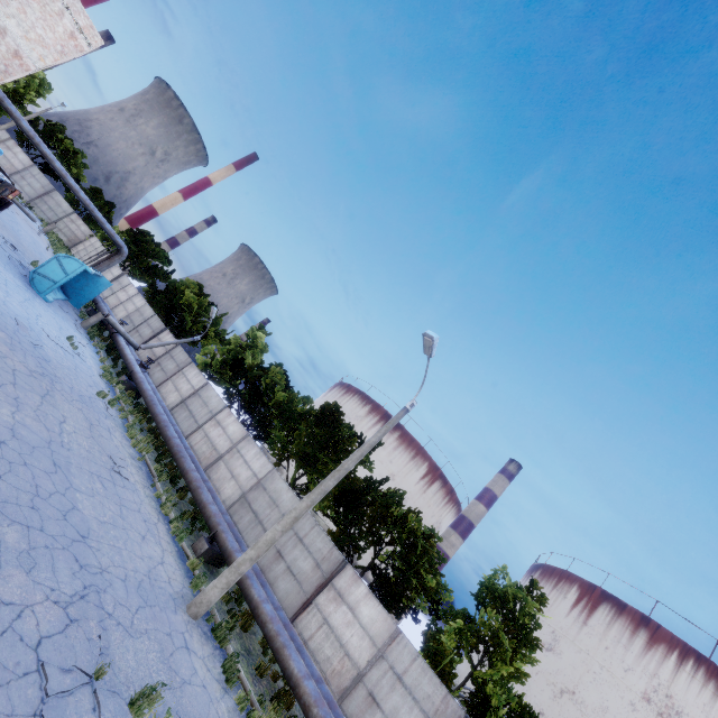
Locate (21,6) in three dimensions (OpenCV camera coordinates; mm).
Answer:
(-20072, -21008, 21375)

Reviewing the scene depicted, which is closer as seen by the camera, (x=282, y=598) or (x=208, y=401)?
(x=282, y=598)

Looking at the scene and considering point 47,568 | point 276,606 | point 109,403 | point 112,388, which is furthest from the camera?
point 112,388

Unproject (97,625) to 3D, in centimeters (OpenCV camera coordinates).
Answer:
(-492, 501, 675)

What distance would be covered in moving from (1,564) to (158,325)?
85.3 ft

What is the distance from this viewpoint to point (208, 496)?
1434 cm

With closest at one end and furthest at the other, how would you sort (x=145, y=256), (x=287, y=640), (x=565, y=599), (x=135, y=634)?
(x=135, y=634) < (x=287, y=640) < (x=145, y=256) < (x=565, y=599)

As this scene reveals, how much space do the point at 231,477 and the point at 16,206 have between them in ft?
127

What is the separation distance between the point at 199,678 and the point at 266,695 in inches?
124

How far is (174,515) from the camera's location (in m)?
13.8

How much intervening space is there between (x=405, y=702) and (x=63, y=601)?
10.4 metres

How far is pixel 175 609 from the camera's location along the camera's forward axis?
30.6 ft

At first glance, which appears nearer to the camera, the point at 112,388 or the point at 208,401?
the point at 112,388

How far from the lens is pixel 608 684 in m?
53.2

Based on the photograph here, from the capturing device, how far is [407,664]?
11.7 metres

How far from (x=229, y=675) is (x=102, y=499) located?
18.8ft

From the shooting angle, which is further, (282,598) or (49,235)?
(49,235)

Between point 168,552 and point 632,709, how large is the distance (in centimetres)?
7346

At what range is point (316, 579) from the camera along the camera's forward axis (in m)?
14.0

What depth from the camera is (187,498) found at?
16.6m

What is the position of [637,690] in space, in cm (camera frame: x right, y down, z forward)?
(4011, 4770, 5166)

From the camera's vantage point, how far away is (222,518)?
1366cm

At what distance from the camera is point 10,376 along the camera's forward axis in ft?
34.9
